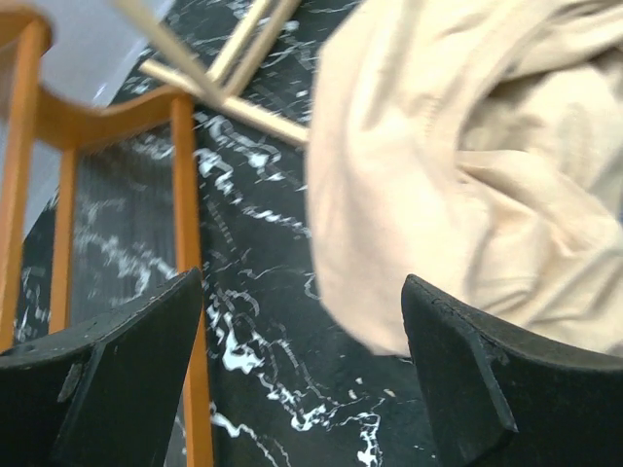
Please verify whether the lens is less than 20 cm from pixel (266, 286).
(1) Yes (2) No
2
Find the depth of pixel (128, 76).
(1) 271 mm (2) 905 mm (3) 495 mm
3
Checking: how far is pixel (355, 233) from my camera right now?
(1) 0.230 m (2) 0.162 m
1
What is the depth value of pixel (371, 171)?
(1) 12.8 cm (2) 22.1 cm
2
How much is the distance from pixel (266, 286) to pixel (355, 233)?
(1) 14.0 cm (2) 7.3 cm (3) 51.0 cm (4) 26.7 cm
1
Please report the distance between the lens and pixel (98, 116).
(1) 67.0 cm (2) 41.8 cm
2
